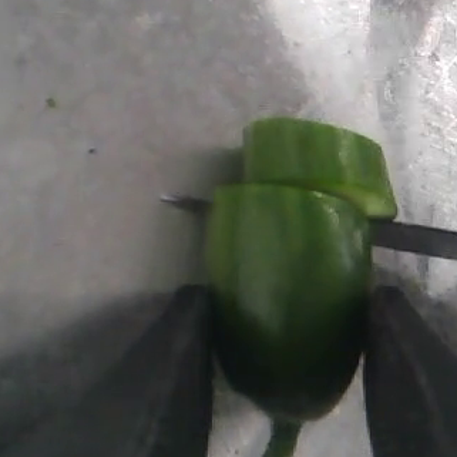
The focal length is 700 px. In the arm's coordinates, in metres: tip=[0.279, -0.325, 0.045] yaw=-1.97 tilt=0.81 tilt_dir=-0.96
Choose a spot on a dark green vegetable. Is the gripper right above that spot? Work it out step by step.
Dark green vegetable: pixel (289, 295)
Going straight down, the gripper lands at: (290, 336)
Gap right in the picture ≈ -0.007 m
Gap up in the picture ≈ 0.006 m
Picture right, in the arm's axes = (cos(yaw), sin(yaw)) = (cos(-1.97), sin(-1.97)) = (-0.389, -0.921)
Picture up, in the arm's axes = (-sin(yaw), cos(yaw)) = (0.921, -0.389)
Move = gap right × picture right + gap up × picture up = -0.007 × (-0.389, -0.921) + 0.006 × (0.921, -0.389) = (0.008, 0.004) m
New position = tip + move = (0.279, -0.325) + (0.008, 0.004) = (0.287, -0.321) m
Length of the move = √(0.008² + 0.004²) = 0.009 m
Lined up (within 0.02 m)? 0.009 < 0.02, so yes
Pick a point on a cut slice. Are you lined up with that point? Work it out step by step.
Cut slice: pixel (318, 160)
Going straight down, the gripper lands at: (290, 336)
Gap right in the picture ≈ -0.001 m
Gap up in the picture ≈ 0.029 m
Picture right, in the arm's axes = (cos(yaw), sin(yaw)) = (cos(-1.97), sin(-1.97)) = (-0.389, -0.921)
Picture up, in the arm's axes = (-sin(yaw), cos(yaw)) = (0.921, -0.389)
Move = gap right × picture right + gap up × picture up = -0.001 × (-0.389, -0.921) + 0.029 × (0.921, -0.389) = (0.027, -0.010) m
New position = tip + move = (0.279, -0.325) + (0.027, -0.010) = (0.306, -0.335) m
Length of the move = √(0.027² + (-0.010)²) = 0.029 m
Lined up (within 0.02 m)? 0.029 ≥ 0.02, so no
